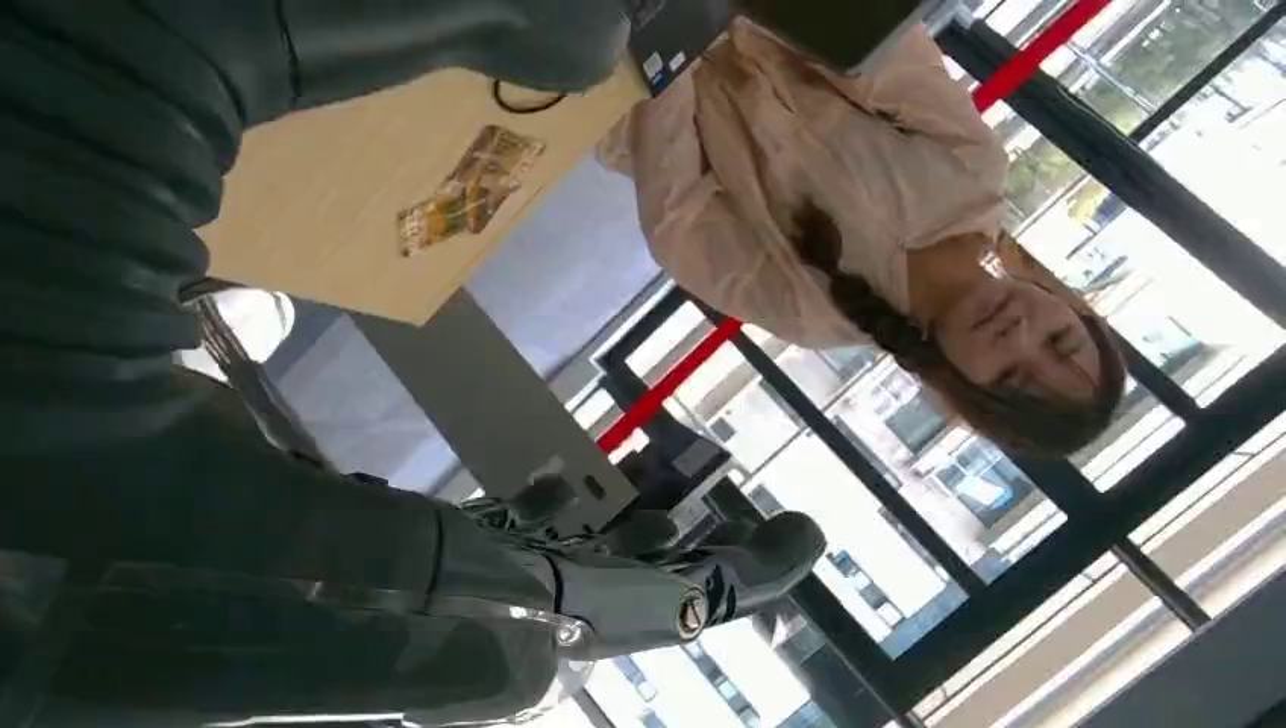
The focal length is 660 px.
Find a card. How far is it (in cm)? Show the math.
Position in the image: (469, 188)
Edges: (404, 257), (526, 135)
Span in the image = sqrt((526 - 404)**2 + (257 - 135)**2) = 173 px
Physical span ~ 14.3 cm
Distance = focal length * physical span / span in the image = 660 * 14.3 / 173 = 54.6 cm
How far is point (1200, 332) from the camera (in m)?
2.826
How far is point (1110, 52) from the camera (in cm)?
300.6
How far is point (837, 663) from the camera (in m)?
3.239
